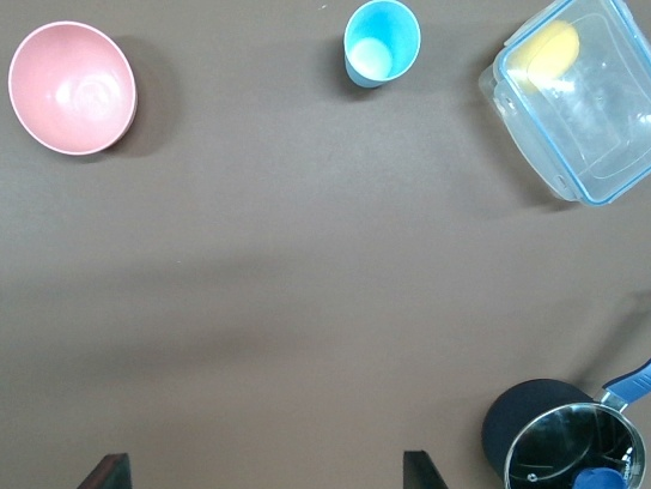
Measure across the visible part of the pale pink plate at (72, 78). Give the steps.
Real size: about 13.6 cm
Opposite edges: (8, 88), (135, 88)
Size in pixels = 135 - 8 = 127 px
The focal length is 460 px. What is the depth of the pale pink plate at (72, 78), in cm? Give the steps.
Depth = focal length * real size / size in pixels = 460 * 13.6 / 127 = 49.3 cm
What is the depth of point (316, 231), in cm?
57.9
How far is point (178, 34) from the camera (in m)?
0.531
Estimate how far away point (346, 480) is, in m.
0.649
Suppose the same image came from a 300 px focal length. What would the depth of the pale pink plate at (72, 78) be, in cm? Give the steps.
Depth = focal length * real size / size in pixels = 300 * 13.6 / 127 = 32.1 cm
